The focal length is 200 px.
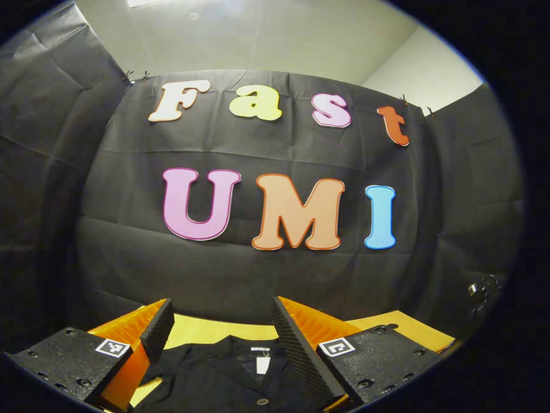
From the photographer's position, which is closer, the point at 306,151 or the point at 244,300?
the point at 244,300

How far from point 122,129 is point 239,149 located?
0.599 metres

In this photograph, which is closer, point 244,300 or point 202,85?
point 244,300

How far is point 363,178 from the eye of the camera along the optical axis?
728mm

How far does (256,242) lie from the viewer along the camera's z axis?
2.195ft

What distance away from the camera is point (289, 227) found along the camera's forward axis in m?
0.683

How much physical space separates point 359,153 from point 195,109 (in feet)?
2.412

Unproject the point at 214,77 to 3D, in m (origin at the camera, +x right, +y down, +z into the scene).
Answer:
(-0.260, -0.763, 0.790)

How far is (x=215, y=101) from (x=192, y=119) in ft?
0.481

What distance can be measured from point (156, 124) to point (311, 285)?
995 mm

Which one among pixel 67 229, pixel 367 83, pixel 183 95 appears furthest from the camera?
pixel 367 83

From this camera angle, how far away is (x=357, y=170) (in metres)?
0.729

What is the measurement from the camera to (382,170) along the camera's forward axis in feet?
2.419

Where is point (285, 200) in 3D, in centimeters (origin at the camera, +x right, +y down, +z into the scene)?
(3.9, -2.2, 68.8)

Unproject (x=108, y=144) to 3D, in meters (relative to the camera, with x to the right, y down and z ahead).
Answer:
(-0.748, -0.338, 0.642)

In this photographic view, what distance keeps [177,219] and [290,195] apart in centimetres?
41.4

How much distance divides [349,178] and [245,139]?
436 millimetres

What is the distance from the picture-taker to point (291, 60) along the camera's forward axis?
1.558 meters

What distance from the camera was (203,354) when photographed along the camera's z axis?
352 millimetres

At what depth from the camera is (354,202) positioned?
714 mm

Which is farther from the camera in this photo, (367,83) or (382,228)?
(367,83)

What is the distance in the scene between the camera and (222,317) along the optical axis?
1.978 ft

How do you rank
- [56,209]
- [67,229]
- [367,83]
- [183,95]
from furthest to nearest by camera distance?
[367,83]
[183,95]
[67,229]
[56,209]
